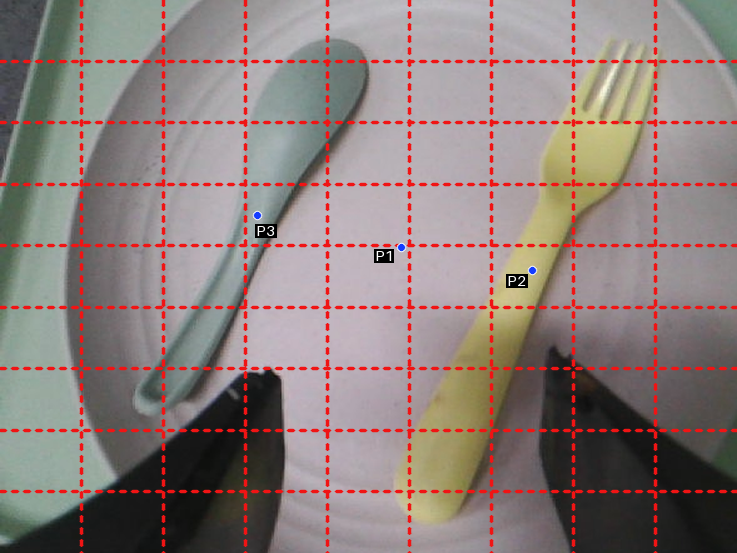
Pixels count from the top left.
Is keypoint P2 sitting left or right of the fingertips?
right
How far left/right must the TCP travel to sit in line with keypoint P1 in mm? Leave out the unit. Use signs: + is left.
2
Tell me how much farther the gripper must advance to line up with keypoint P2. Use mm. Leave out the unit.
81
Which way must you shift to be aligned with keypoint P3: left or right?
left
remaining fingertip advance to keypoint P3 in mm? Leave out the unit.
114
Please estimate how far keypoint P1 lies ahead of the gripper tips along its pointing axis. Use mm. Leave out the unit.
103
